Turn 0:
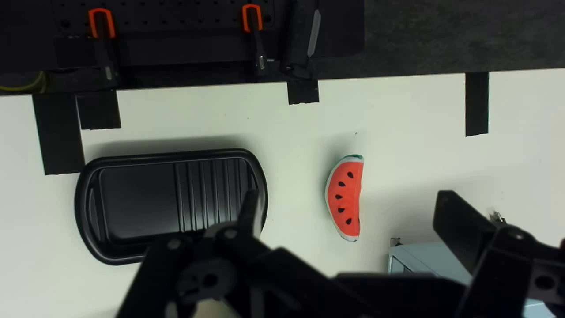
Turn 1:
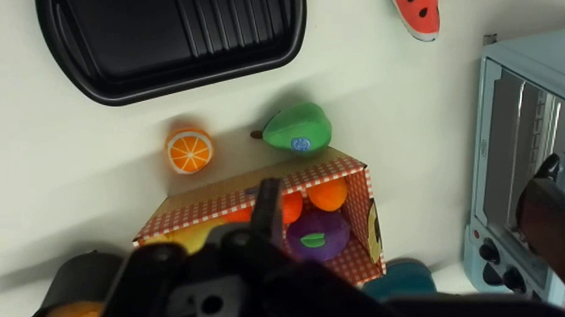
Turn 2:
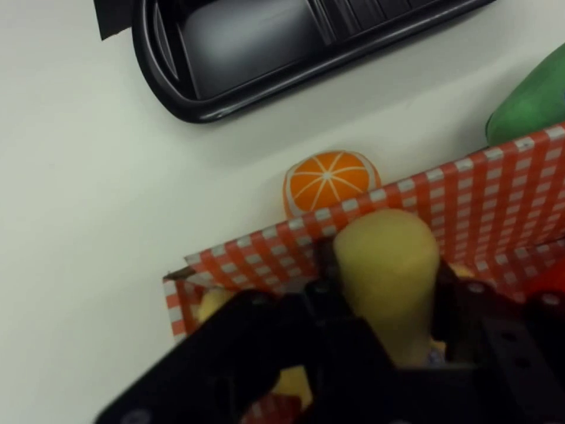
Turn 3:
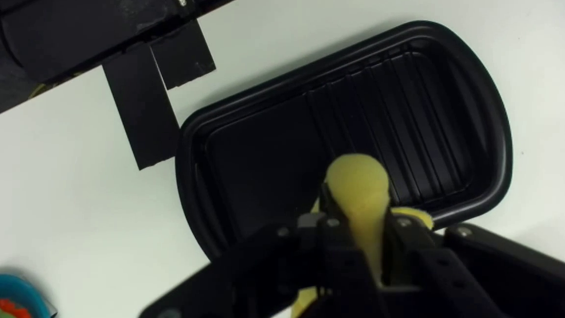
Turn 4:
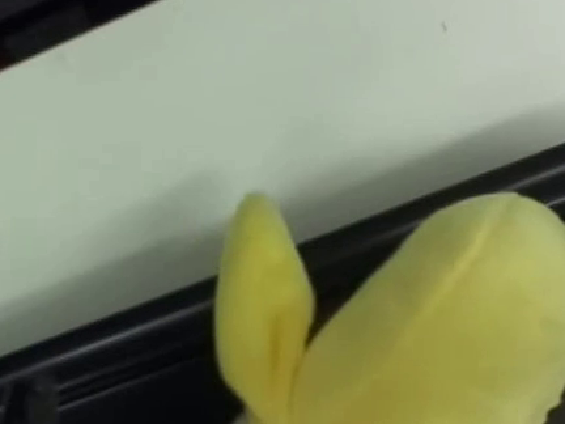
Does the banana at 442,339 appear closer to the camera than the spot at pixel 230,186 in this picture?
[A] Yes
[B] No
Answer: A
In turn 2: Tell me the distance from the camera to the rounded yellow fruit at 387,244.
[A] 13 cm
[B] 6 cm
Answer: A
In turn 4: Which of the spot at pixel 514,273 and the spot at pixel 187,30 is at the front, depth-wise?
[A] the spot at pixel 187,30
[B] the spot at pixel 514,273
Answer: B
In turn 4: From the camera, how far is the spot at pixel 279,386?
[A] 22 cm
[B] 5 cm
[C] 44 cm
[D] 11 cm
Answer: A
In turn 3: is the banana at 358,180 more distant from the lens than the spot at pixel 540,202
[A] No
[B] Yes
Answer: A
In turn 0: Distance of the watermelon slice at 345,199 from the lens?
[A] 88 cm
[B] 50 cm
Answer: B
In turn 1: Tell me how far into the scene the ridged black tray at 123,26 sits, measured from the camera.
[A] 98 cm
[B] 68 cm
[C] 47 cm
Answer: C
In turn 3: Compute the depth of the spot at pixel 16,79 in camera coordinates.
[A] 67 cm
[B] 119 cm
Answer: B
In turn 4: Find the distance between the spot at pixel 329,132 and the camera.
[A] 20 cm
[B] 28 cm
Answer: B
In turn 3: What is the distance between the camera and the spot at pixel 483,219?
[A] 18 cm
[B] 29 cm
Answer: B
